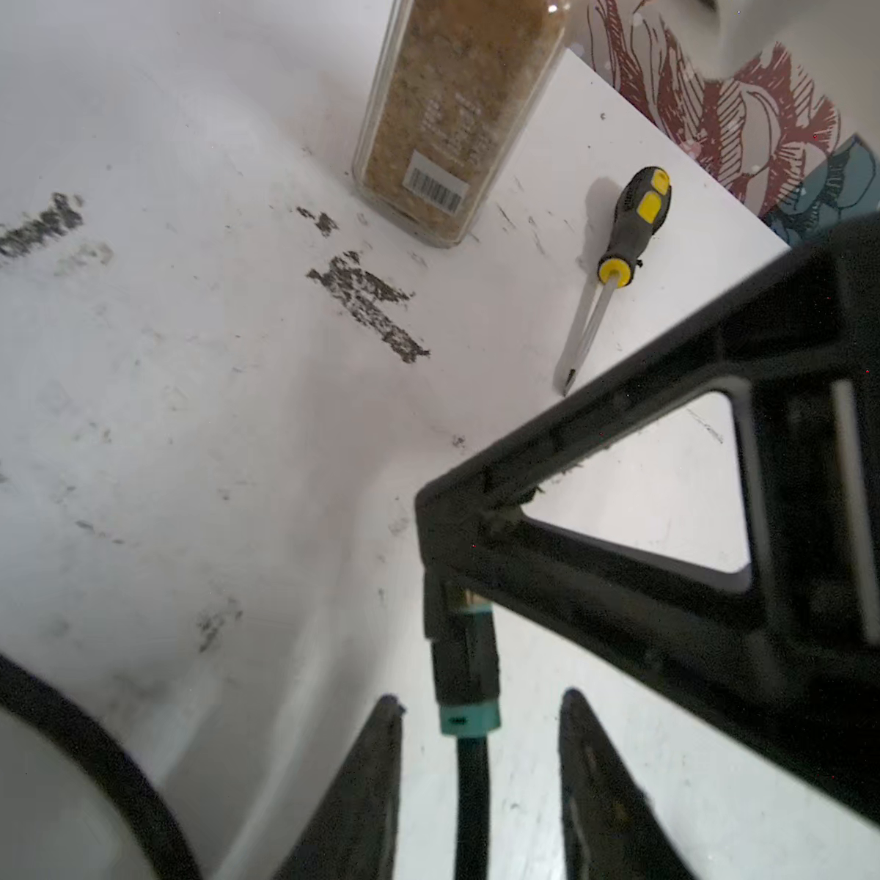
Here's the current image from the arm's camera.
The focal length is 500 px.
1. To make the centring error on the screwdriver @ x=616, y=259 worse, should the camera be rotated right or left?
left
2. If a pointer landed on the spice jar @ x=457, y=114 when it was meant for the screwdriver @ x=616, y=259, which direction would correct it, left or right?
right
